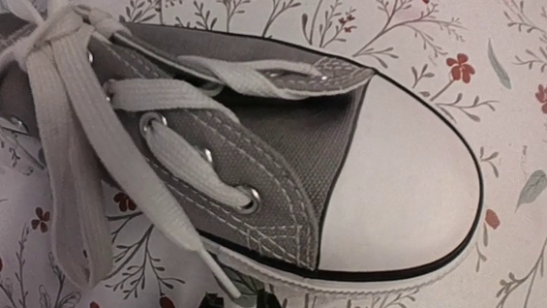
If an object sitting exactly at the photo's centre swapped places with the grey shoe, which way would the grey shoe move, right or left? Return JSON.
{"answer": "left"}

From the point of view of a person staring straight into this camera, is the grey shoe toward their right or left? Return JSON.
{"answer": "left"}

